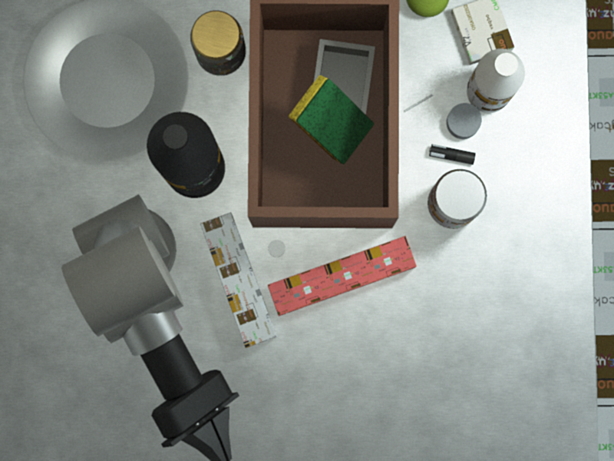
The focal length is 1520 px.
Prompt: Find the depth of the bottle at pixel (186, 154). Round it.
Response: About 1.9 metres.

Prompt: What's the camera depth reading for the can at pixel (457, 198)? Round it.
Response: About 2.1 metres.

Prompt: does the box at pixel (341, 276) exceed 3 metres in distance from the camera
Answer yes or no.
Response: No.

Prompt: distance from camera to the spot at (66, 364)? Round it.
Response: About 2.2 metres.

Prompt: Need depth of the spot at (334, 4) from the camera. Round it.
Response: About 2.0 metres.

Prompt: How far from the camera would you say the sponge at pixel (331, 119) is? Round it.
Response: About 2.1 metres.

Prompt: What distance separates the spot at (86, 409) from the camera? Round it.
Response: About 2.2 metres.

